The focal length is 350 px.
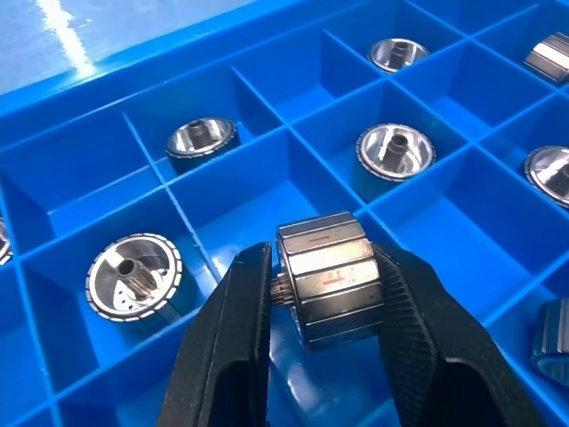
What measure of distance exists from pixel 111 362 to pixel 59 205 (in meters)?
0.10

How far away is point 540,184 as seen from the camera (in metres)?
0.14

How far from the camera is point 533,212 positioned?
132mm

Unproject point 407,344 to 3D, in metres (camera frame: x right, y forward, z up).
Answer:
(0.026, 0.070, -0.026)

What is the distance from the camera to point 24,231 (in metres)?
0.13

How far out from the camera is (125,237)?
0.13m

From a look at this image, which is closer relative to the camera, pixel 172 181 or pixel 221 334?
pixel 221 334

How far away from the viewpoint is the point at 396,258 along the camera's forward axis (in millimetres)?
83

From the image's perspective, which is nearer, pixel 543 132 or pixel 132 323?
pixel 132 323

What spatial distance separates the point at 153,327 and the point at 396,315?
0.09m

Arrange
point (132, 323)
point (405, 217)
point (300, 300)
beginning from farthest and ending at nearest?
point (405, 217) → point (132, 323) → point (300, 300)

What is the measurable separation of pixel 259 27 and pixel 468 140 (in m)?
0.11

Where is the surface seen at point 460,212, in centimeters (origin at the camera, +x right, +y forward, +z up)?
(8.4, 16.2, 0.1)

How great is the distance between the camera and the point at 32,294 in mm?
114

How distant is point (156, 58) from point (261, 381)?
0.14 metres

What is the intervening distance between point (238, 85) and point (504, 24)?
0.455 ft

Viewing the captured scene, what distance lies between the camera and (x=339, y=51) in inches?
7.08

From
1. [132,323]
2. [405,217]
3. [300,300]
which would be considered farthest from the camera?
[405,217]

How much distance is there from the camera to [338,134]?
0.17 meters

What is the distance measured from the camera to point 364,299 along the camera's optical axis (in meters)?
0.08

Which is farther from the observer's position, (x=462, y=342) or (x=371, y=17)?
(x=371, y=17)

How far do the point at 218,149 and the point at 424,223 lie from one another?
3.89 inches

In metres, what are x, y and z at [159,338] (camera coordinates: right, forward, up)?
(-0.036, 0.104, -0.037)
